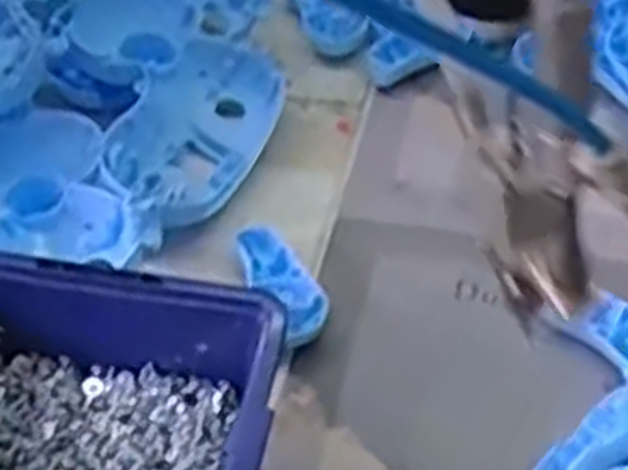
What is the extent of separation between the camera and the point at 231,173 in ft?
1.850

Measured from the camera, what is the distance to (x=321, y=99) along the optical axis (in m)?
0.608

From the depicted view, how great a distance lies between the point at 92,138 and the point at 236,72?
0.284 feet

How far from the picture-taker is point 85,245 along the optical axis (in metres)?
0.526

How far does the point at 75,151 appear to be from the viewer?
556 mm

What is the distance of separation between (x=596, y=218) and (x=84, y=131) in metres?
0.249

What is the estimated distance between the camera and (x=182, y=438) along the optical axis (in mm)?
424

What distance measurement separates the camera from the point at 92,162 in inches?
21.07

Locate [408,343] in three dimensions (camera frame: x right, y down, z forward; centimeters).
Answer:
(4.1, 4.8, 49.4)

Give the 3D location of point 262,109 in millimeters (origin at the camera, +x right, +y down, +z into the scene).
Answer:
(-26, -64, 589)

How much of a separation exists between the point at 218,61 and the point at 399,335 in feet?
0.624

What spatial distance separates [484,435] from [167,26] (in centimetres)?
28.3

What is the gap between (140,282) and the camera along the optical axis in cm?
42.5

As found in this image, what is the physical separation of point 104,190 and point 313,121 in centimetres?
12.6

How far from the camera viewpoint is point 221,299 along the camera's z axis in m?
0.415

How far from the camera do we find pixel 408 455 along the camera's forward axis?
459 millimetres

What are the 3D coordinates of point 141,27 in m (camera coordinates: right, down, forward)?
(-0.089, -0.107, 0.606)
